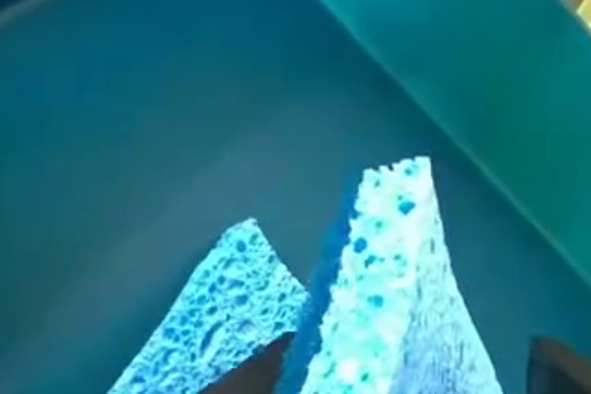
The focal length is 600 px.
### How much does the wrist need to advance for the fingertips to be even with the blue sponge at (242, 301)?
6.0 cm

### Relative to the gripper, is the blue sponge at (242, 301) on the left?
yep

